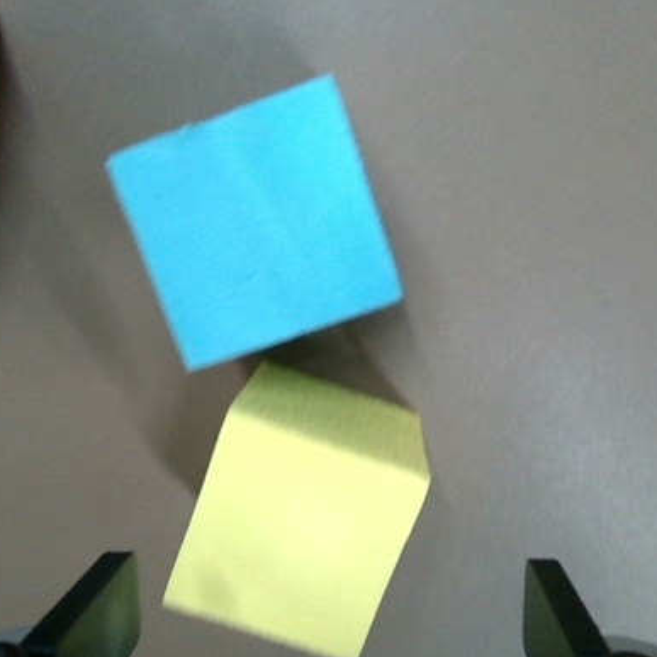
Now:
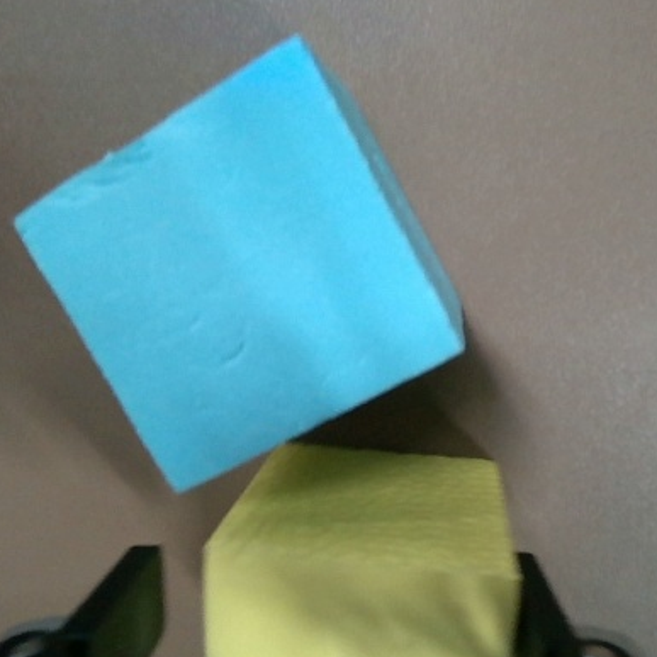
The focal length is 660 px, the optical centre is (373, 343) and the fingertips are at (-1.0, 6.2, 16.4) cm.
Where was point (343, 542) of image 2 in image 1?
[320, 431]
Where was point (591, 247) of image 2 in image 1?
[497, 250]
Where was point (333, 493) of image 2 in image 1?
[308, 399]
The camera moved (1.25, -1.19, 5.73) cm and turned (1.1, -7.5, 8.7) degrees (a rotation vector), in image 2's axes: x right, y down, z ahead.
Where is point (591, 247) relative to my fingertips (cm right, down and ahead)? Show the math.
Same point in image 1: (497, 250)
Lens distortion: small, but the point shifts too little to triangulate reliably
Estimated depth ≈ 16.3 cm
Right of the camera = (x − centre x) × depth / focal length = (591 − 373) × 16.3 / 660 = 5.4 cm
Down from the camera = (y − centre y) × depth / focal length = (247 − 343) × 16.3 / 660 = -2.4 cm
From the fingertips = (right, down, depth) − fingertips = (5.4, -2.4, 16.3) − (-1.0, 6.2, 16.4) = (6.4, -8.6, -0.1) cm
Is that point where the fingertips would close? no
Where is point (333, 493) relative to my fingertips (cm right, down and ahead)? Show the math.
Same point in image 1: (308, 399)
Lens distortion: small
Without the rotation = (308, 399) rotated by (-1.1, 7.5, -8.7) degrees = (404, 414)
Shift in y = 414 − 493 = -79 px
Pixels from centre = 414 − 343 = 71 px
Depth = (focal length × move down − pixels from centre × move ahead) / shift = (660 × (-1.19) − 71 × 5.73) / (-79) = (-785.4 − 406.83) / (-79) = -1192.23 / (-79) = 15.1 cm
Right of the camera = (x − centre x) × depth / focal length = (333 − 373) × 15.1 / 660 = -0.9 cm
Down from the camera = (y − centre y) × depth / focal length = (493 − 343) × 15.1 / 660 = 3.4 cm
From the fingertips = (right, down, depth) − fingertips = (-0.9, 3.4, 15.1) − (-1.0, 6.2, 16.4) = (0.1, -2.8, -1.3) cm
Is that point where the fingertips would close? no
